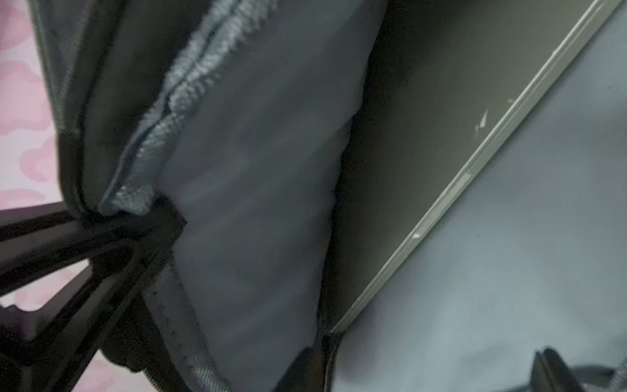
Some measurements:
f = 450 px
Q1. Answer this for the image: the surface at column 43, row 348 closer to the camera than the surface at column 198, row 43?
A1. No.

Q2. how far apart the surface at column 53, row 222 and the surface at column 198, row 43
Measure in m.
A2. 0.103 m.

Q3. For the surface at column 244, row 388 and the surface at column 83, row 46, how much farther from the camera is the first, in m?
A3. 0.156 m.

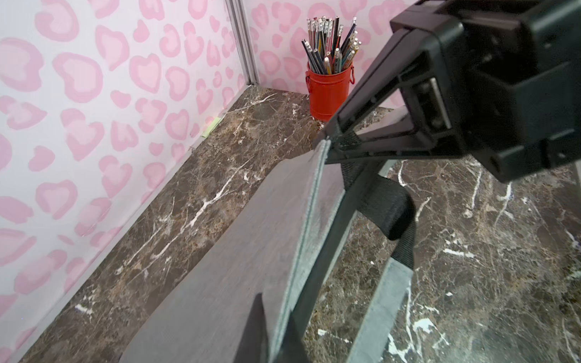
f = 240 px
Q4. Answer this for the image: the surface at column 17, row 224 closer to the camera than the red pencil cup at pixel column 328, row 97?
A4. Yes.

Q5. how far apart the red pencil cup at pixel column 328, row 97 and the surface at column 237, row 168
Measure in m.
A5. 0.252 m.

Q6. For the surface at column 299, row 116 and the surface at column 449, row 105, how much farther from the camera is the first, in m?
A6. 0.486 m.

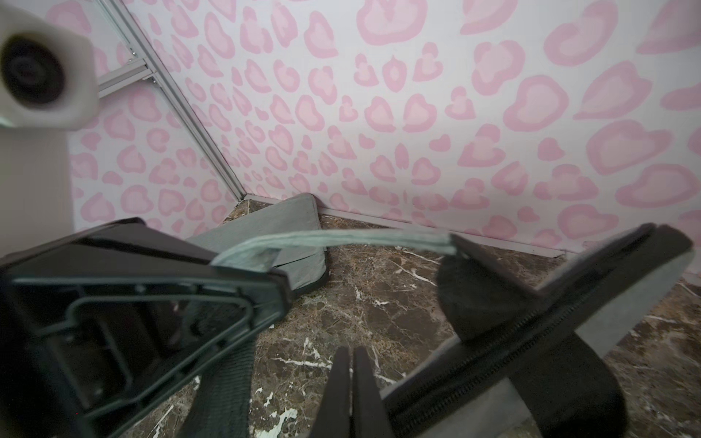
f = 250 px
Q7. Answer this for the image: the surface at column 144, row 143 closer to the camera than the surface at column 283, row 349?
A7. No.

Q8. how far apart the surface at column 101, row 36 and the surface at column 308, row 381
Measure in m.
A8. 0.787 m.

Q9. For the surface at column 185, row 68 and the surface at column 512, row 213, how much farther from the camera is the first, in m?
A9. 0.129 m.

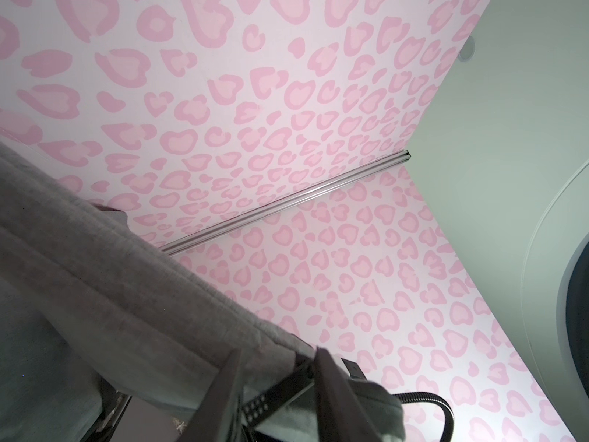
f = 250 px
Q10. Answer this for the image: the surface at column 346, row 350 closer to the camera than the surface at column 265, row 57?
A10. No.

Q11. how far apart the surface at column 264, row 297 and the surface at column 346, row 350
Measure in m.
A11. 0.295 m.

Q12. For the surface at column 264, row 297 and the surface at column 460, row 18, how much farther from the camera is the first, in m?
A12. 0.256 m.

